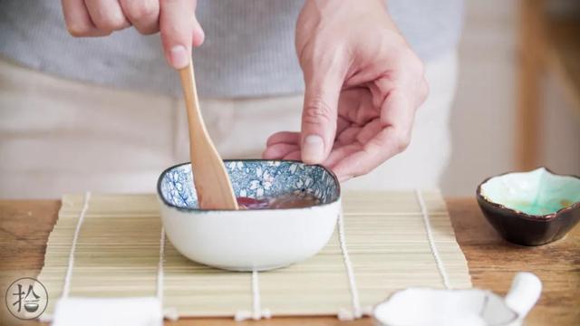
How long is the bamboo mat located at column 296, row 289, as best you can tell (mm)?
268 mm.
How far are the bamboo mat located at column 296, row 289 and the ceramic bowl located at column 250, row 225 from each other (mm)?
51 mm.
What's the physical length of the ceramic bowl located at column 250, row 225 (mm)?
109 mm.
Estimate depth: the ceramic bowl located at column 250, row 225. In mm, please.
869 mm.
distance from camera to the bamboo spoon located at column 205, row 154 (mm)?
921 mm.
